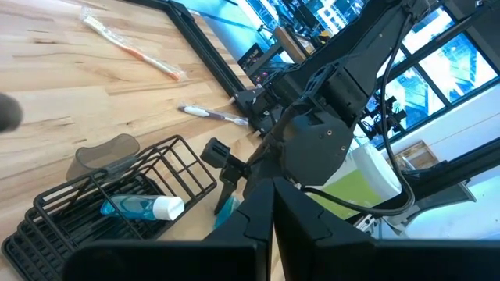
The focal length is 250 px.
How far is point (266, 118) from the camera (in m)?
0.66
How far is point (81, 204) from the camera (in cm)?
26.0
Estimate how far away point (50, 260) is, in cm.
22.4
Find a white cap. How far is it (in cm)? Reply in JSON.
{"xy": [167, 205], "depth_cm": 23.8}
